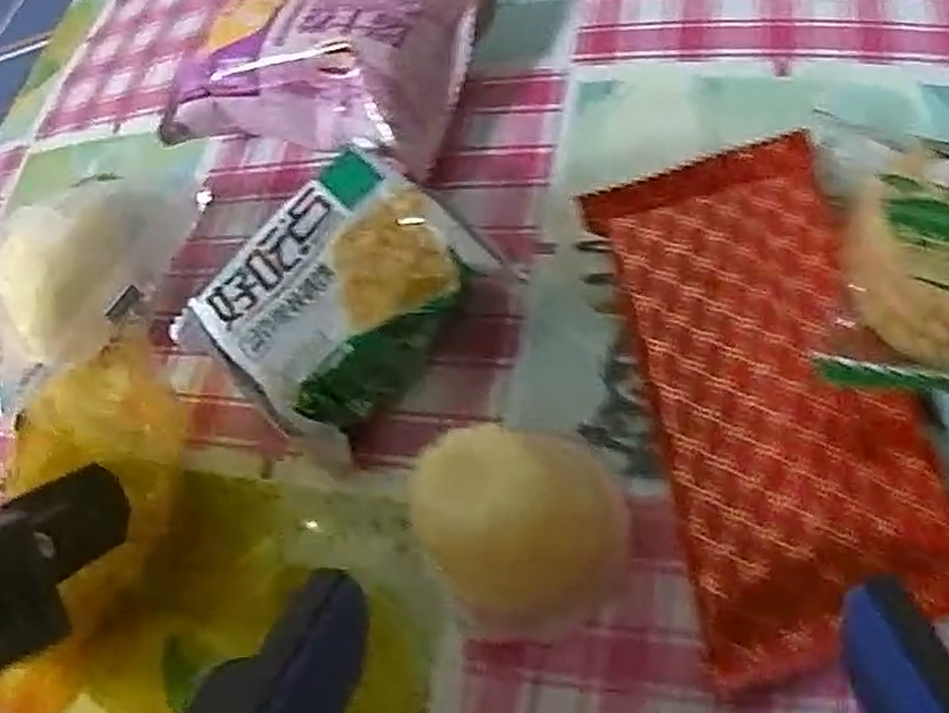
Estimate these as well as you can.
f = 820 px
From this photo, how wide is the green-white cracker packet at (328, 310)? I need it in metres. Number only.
0.062
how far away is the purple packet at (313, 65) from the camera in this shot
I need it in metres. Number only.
0.206
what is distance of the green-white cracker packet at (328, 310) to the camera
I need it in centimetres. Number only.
17.9
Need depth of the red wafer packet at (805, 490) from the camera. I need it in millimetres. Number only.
156
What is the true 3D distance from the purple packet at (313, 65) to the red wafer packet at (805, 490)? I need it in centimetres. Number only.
16.8
